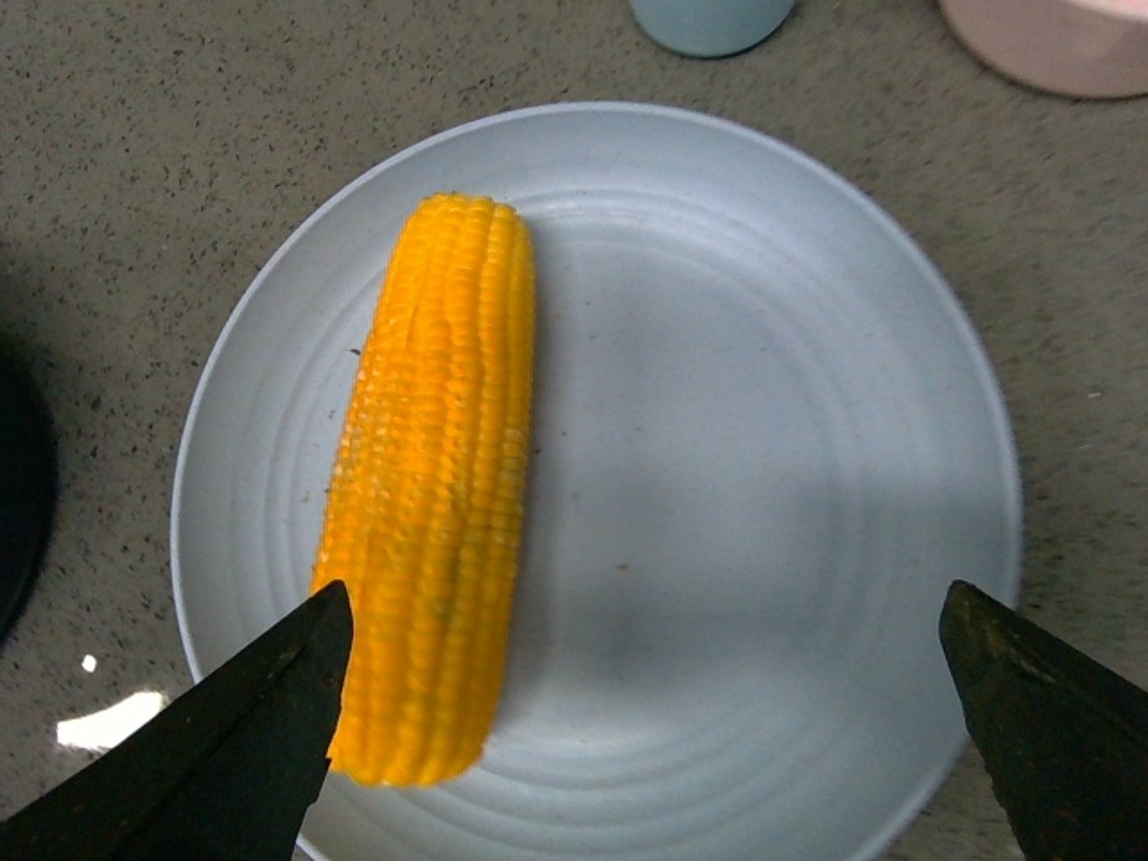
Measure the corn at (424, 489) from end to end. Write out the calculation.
Actual size ≈ 15.0 cm
Edges: (386, 783), (464, 196)
Size in the image = √((464 - 386)² + (783 - 196)²) = 592 px
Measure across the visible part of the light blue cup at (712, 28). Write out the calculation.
Actual size ≈ 4.2 cm
Edges: (643, 28), (774, 28)
Size in the image = 774 - 643 = 131 px
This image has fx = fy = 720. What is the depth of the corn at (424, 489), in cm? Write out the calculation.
Depth = focal length · actual size / size in the image = 720 · 15.0 / 592 = 18.2 cm
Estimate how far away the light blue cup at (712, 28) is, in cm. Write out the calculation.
Depth = focal length · actual size / size in the image = 720 · 4.2 / 131 = 23.1 cm
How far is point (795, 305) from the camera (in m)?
0.204
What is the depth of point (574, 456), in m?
0.210
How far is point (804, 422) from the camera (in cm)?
20.1
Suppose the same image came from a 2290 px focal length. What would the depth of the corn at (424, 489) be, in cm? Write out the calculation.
Depth = focal length · actual size / size in the image = 2290 · 15.0 / 592 = 58.0 cm
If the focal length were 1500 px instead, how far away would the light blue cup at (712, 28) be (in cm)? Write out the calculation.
Depth = focal length · actual size / size in the image = 1500 · 4.2 / 131 = 48.1 cm
